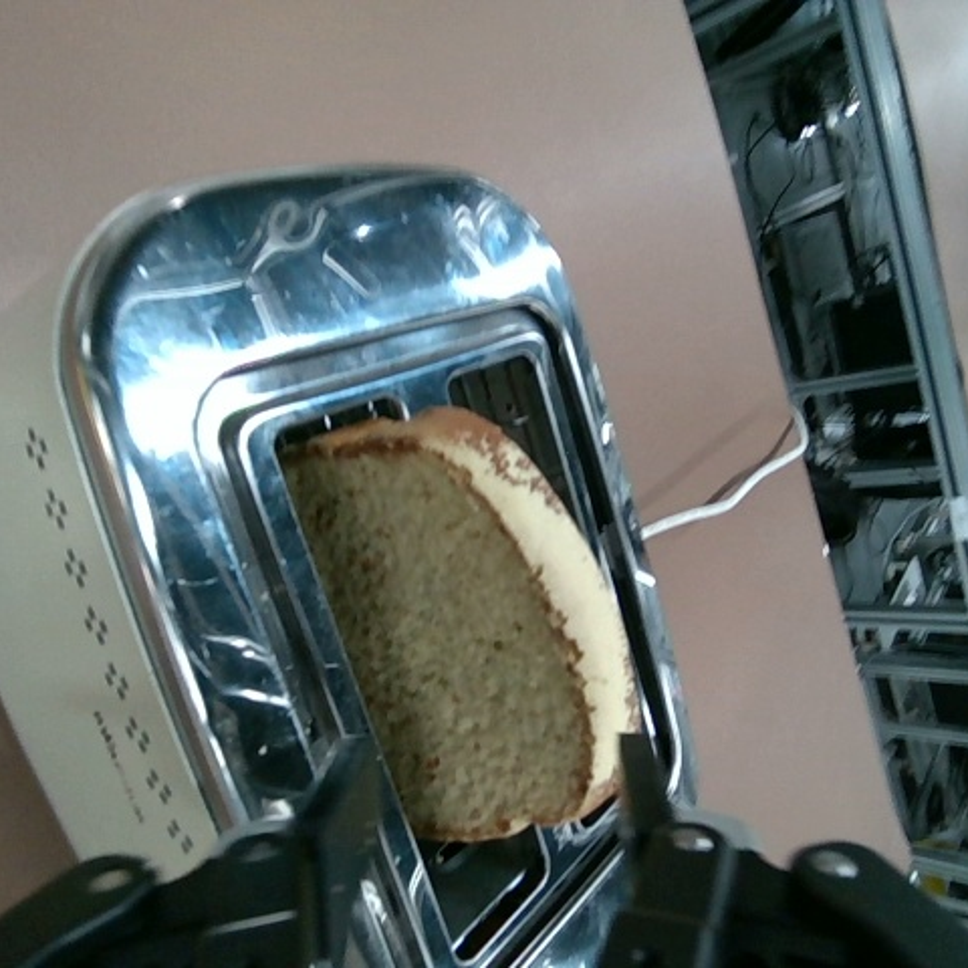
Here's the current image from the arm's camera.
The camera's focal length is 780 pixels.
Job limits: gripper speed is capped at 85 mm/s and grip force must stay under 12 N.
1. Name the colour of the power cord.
White
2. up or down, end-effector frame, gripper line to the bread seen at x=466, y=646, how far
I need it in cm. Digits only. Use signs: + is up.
+2.3
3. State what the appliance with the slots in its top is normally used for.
It is normally used for browning slices of bread with heat.
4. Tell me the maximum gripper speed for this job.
The maximum gripper speed is 85 mm/s.
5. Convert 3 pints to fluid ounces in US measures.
Three US pints equal 48 US fluid ounces.
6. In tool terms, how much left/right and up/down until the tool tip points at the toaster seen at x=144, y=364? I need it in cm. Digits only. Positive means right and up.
[-6.5, +8.4]
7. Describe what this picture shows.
A slice of bread rests on top of a cream and shiny metal toaster on a pinkish surface, with dark gripper fingers at the bottom edge and cluttered metal shelving in the background.
